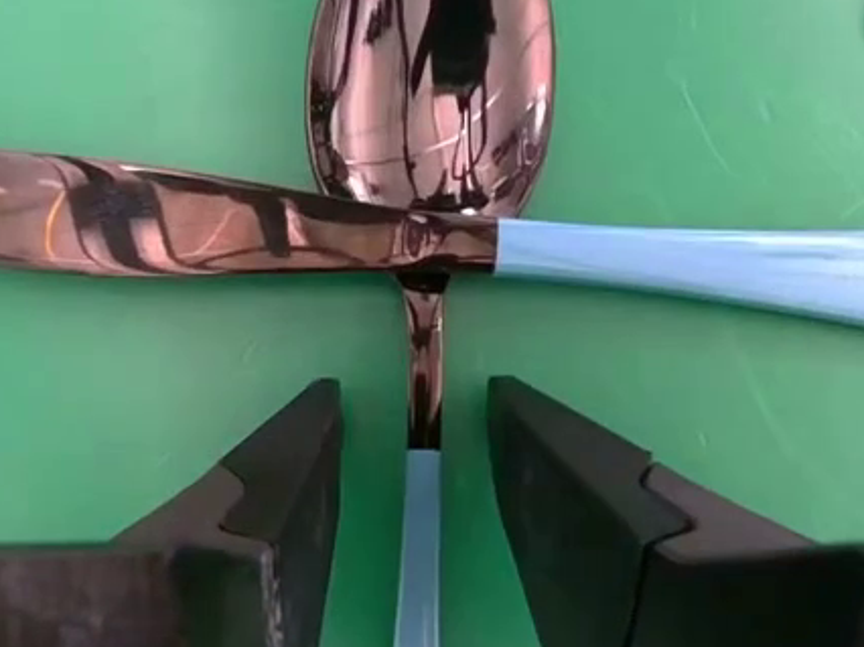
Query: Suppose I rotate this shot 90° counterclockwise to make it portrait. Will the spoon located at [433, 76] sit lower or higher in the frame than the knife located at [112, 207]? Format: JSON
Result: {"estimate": "higher"}
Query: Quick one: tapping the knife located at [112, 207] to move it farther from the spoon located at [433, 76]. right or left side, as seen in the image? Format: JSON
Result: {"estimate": "right"}
